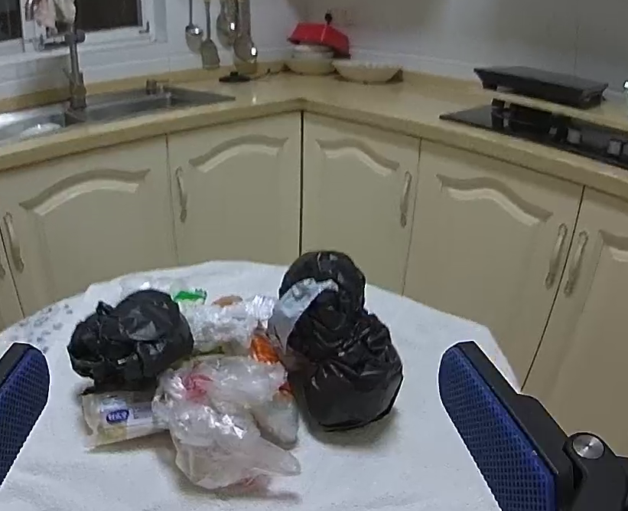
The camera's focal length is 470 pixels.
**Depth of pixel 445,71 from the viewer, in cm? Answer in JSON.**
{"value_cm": 157.3}

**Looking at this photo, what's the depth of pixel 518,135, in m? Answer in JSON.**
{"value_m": 0.986}

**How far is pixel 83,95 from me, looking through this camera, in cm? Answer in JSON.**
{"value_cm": 125.6}

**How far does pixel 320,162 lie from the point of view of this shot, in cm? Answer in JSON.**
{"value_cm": 135.5}

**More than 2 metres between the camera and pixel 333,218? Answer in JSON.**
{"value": false}

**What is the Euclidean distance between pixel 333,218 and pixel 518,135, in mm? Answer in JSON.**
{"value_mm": 608}

